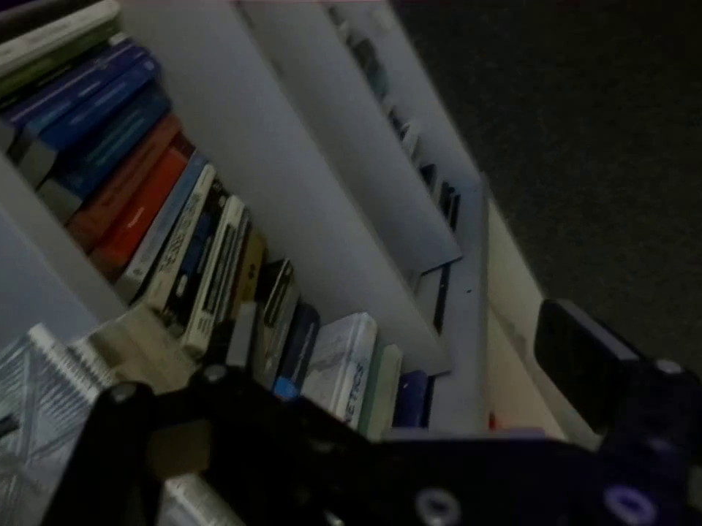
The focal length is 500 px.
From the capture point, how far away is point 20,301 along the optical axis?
27.0 centimetres

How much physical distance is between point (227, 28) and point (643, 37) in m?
1.015

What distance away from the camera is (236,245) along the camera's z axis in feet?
2.026

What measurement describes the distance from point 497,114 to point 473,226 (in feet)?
1.183

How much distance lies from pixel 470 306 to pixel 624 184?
0.732 meters

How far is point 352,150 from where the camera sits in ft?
3.095

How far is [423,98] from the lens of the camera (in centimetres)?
124.5

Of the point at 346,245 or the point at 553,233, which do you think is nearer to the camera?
the point at 346,245

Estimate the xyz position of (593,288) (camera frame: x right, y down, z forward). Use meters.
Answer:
(0.678, 0.071, 1.484)

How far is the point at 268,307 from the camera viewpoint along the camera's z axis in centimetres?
61.4

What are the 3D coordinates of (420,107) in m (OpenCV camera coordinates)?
(0.168, -0.385, 1.256)

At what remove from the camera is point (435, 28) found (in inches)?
48.78

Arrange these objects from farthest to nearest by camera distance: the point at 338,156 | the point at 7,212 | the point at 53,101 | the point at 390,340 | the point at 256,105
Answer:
the point at 338,156
the point at 390,340
the point at 256,105
the point at 53,101
the point at 7,212

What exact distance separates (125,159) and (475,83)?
99.9cm

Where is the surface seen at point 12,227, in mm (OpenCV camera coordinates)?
(-177, -19, 246)

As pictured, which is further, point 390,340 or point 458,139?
point 458,139

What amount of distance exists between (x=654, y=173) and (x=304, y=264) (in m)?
1.033

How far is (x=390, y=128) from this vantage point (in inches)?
35.87

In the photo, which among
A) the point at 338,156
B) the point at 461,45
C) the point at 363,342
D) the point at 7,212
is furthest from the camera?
the point at 461,45

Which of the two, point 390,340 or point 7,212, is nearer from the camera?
point 7,212

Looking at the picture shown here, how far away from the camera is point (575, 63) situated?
121.7 centimetres

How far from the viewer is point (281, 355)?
0.616 meters

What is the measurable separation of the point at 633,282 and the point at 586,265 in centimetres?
13.0
